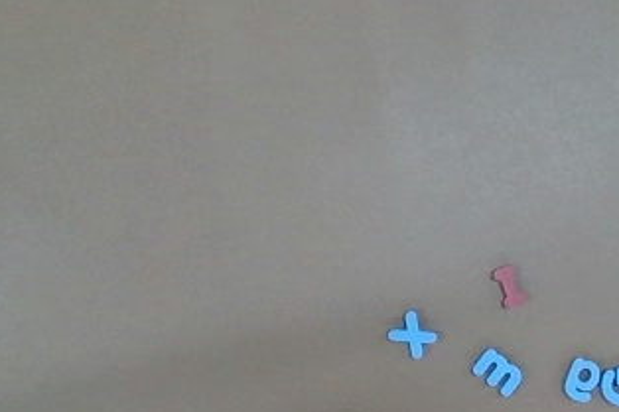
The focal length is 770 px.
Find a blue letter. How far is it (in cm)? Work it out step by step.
Location: (501, 375)
Opposite edges: (479, 357), (518, 387)
Span in the image = √((518 − 479)² + (387 − 357)²) = 49 px
Actual span ≈ 3.9 cm
Distance from the camera = focal length × actual span / span in the image = 770 × 3.9 / 49 = 61.3 cm
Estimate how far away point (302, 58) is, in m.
0.575
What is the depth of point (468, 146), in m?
0.580
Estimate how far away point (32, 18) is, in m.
0.575
